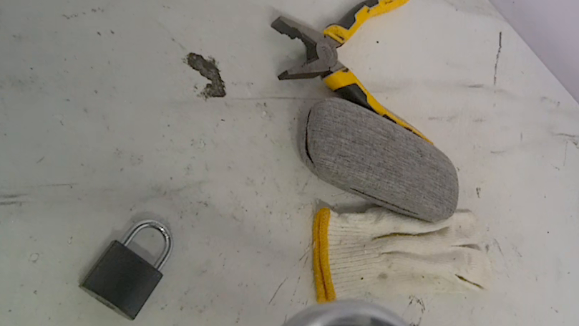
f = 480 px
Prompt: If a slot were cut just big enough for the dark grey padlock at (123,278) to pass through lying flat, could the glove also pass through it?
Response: no

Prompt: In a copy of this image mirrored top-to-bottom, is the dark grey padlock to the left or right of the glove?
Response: left

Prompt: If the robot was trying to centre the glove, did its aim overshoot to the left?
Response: yes

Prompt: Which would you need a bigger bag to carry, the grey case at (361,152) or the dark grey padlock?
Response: the grey case

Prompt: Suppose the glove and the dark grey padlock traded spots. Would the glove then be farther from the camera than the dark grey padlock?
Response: no

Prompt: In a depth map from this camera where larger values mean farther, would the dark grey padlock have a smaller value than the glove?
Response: yes

